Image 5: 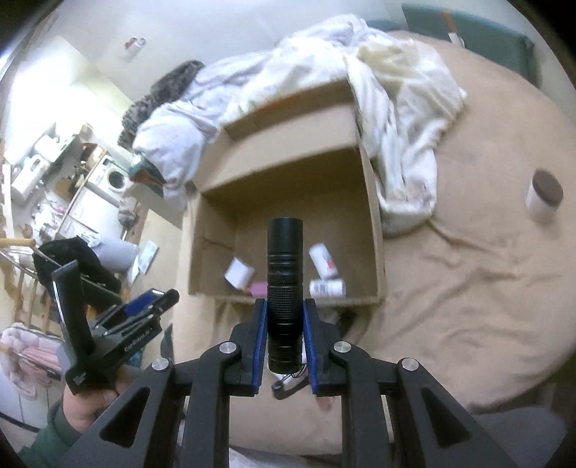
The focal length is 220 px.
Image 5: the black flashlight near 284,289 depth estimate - 109 mm
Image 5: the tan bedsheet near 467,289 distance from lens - 215 mm
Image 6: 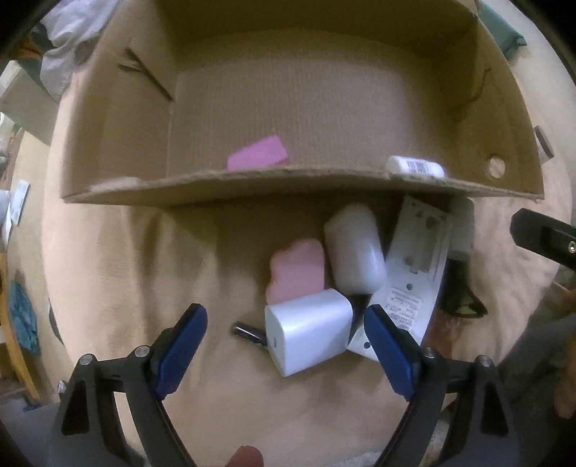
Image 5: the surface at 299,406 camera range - 252 mm
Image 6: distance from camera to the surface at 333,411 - 127 mm
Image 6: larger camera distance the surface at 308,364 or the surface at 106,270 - The surface at 106,270
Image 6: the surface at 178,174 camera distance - 146 mm
